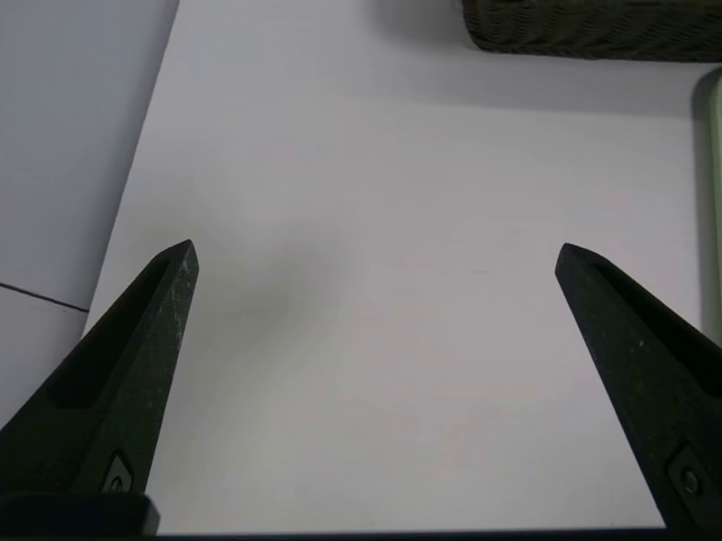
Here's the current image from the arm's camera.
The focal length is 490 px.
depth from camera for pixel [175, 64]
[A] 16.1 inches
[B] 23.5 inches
A
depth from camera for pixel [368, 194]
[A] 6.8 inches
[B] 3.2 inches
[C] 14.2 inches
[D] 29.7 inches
C
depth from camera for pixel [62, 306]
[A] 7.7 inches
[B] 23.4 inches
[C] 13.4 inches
C
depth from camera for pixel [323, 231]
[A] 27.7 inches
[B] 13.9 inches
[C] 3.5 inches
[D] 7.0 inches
B
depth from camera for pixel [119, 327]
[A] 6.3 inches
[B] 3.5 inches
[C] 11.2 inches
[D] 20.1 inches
B
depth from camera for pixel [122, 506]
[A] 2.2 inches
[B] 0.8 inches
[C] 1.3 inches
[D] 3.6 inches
A
